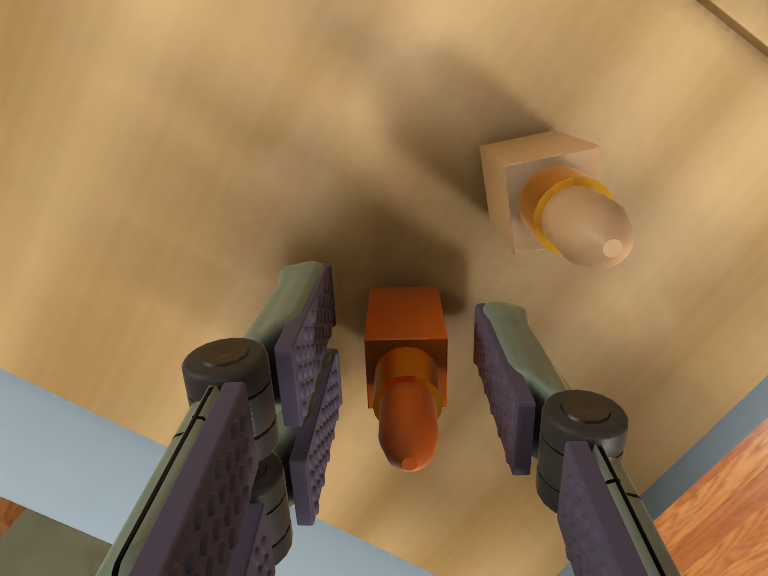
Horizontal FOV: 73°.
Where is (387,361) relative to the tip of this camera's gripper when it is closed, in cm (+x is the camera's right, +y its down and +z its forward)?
(-0.5, -0.3, -0.9)

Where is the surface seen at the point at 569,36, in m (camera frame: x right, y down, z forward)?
(0.046, -0.063, 0.130)

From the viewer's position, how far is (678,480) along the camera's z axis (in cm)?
19.4

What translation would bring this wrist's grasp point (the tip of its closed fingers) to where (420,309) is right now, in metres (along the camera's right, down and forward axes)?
(0.004, -0.014, 0.009)

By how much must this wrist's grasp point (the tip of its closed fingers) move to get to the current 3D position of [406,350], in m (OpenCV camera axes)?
(0.000, -0.005, -0.007)

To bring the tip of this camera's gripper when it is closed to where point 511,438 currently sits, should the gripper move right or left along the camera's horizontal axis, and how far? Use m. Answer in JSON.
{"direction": "right", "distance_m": 0.020}

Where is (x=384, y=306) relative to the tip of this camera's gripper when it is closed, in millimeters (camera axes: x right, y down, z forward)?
(-5, -15, 12)

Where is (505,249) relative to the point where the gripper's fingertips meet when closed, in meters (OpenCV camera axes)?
(0.030, -0.031, 0.020)

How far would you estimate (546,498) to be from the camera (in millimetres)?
99

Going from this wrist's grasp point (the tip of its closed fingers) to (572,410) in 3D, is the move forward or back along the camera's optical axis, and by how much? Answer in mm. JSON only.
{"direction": "back", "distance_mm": 37}

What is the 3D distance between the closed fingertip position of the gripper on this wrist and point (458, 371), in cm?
4.1

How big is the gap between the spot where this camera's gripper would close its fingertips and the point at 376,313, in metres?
0.017

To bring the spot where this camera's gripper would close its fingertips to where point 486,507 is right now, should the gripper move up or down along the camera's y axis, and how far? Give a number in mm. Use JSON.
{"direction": "down", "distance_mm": 59}

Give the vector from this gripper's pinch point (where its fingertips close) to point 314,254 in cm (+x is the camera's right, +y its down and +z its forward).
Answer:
(-2.6, -3.0, 2.2)

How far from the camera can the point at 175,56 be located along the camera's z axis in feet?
0.439

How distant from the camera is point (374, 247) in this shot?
15.2cm

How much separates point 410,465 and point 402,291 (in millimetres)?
62

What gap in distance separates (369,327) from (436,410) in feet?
0.090

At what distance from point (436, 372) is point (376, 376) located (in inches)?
0.56

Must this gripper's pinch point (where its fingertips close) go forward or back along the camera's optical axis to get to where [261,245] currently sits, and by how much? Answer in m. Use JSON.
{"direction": "forward", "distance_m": 0.021}
